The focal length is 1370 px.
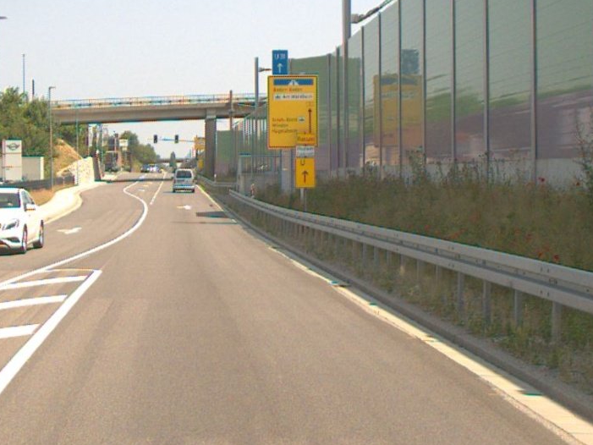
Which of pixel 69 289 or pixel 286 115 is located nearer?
pixel 69 289

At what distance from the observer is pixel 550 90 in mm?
23882

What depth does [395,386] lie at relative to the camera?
10251 mm

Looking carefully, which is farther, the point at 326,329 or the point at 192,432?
the point at 326,329

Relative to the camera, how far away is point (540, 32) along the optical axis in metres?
24.4

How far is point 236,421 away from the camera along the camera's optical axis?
8471mm

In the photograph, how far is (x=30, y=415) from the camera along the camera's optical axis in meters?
8.60

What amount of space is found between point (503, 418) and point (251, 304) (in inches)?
335

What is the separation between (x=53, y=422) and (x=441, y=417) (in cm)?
247

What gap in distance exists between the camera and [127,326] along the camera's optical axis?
46.5 feet

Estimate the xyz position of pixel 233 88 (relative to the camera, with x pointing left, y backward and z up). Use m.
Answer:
(2.35, -50.99, 4.79)

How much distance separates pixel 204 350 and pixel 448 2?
21557 mm

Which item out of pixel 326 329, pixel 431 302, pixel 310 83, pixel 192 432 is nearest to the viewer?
pixel 192 432

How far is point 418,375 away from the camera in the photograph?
35.7 ft

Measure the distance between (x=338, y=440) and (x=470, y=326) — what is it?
6.07 metres

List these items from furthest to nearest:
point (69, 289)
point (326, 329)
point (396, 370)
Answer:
point (69, 289)
point (326, 329)
point (396, 370)

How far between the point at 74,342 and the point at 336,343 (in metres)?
2.47

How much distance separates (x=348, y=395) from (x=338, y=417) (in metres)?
0.79

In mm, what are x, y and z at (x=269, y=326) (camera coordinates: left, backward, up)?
(290, -14541, -1042)

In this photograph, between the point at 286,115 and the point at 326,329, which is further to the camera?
the point at 286,115

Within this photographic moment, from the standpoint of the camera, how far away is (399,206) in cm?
2976

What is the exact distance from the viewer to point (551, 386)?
10.3m

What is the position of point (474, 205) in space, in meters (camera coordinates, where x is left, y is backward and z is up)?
(-3.10, -24.12, 0.29)
